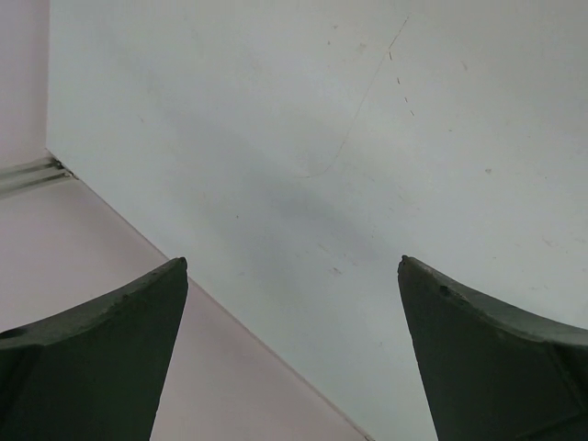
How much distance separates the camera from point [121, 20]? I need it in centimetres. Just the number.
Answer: 38.7
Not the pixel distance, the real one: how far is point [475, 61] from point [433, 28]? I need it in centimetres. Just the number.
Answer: 3.8
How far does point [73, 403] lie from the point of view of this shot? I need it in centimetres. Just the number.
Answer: 7.3
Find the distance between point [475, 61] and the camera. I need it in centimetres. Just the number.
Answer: 24.6
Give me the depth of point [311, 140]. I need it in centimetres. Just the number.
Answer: 32.9
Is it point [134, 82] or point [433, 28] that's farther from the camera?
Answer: point [134, 82]
